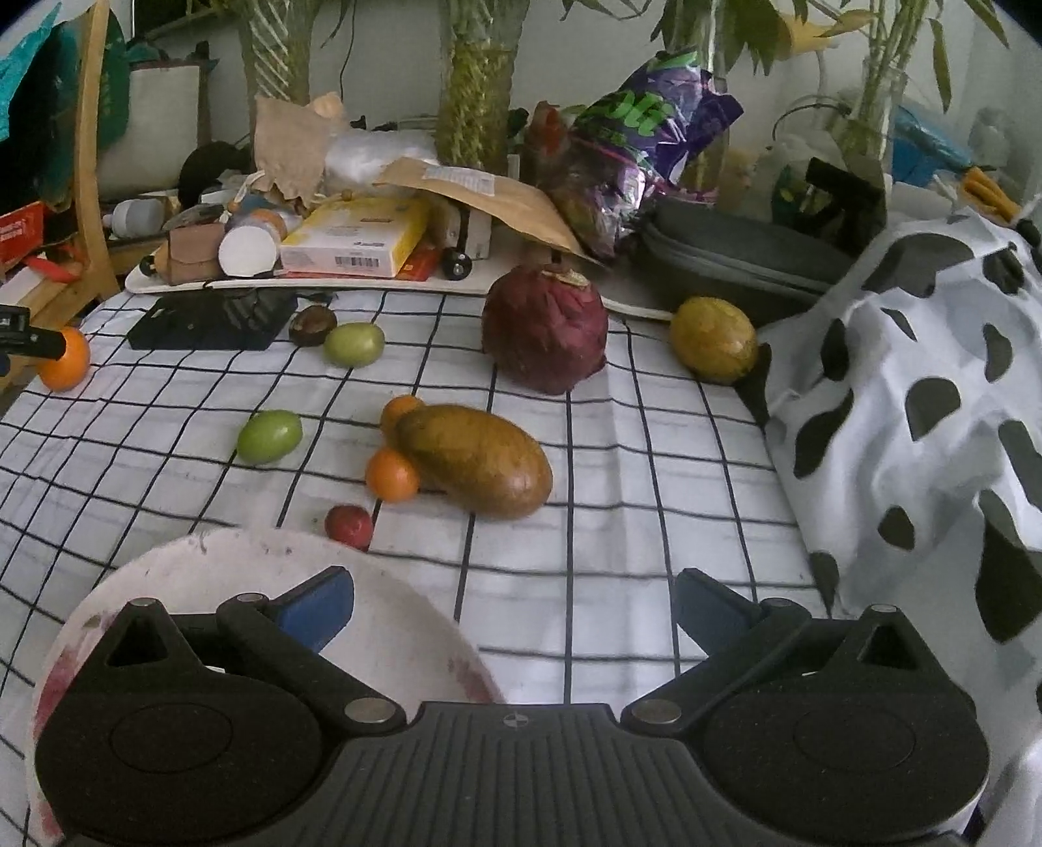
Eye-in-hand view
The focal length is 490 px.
[request] To tow the small red fruit at (349, 525) toward the nearer side edge of the picture, do you pull it right?
[reply] no
[request] If the small red fruit at (349, 525) and the large dark-red fruit at (546, 330) are sorted by x with reverse=False, which ends up last, the large dark-red fruit at (546, 330) or the small red fruit at (349, 525)?
[reply] the large dark-red fruit
[request] Which one would leave less free room on a small plate if set down on it, the green fruit at (269, 435) or the large dark-red fruit at (546, 330)?
[reply] the large dark-red fruit
[request] Starting above the green fruit at (269, 435), does the gripper need to move left in the image to reach the brown oval fruit at (479, 470)?
[reply] no
[request] If the brown oval fruit at (479, 470) and the green fruit at (269, 435) traded places, would the brown oval fruit at (479, 470) end up to the left or right of the green fruit at (269, 435)?
[reply] left
